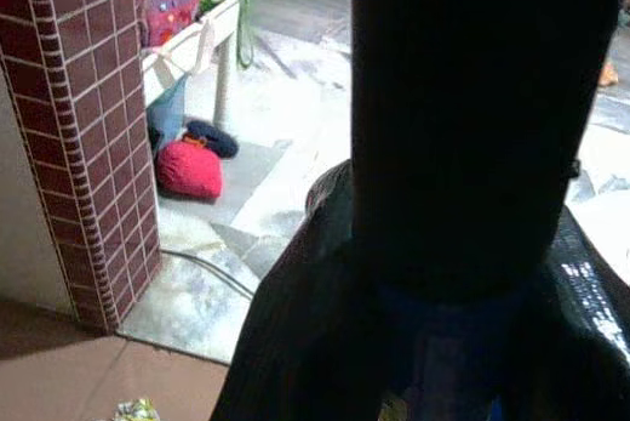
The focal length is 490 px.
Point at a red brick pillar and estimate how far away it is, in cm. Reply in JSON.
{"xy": [66, 5], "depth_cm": 54.3}
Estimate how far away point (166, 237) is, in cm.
104.7
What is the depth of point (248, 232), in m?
1.107
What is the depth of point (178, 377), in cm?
84.0
